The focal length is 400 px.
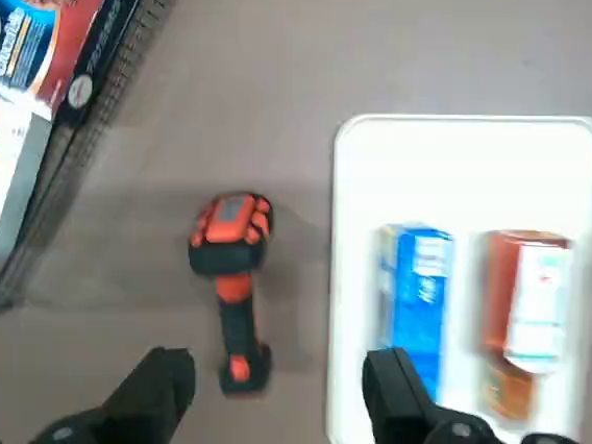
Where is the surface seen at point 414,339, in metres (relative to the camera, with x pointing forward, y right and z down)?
(0.376, 0.112, 0.111)

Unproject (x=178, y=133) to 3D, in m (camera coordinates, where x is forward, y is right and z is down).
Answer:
(0.427, -0.123, -0.092)

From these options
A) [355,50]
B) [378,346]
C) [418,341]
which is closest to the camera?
[418,341]

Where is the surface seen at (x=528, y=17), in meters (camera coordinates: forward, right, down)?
(0.385, 0.225, -0.198)

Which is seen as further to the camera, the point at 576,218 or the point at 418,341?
the point at 576,218

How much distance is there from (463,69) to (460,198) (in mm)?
128

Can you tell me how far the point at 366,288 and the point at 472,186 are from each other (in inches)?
6.01

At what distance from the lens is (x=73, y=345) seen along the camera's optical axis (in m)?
0.47

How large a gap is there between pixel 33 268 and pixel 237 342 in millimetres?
265

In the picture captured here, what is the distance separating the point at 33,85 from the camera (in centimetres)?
37.9

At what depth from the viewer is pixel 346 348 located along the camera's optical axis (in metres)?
0.44

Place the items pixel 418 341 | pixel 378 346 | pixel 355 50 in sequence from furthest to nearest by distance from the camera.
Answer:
1. pixel 378 346
2. pixel 355 50
3. pixel 418 341

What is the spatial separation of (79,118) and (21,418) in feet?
1.20

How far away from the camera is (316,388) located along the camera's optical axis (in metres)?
0.45

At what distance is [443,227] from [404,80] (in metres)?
0.15

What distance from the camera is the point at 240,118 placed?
42.0 cm

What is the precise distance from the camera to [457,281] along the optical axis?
42.2cm

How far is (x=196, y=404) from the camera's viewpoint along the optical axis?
0.47m

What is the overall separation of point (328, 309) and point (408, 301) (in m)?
0.10

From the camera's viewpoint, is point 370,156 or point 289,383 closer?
point 370,156

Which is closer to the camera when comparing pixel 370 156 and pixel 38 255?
pixel 370 156

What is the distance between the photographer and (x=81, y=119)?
0.42m

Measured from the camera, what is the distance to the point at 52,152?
425 mm
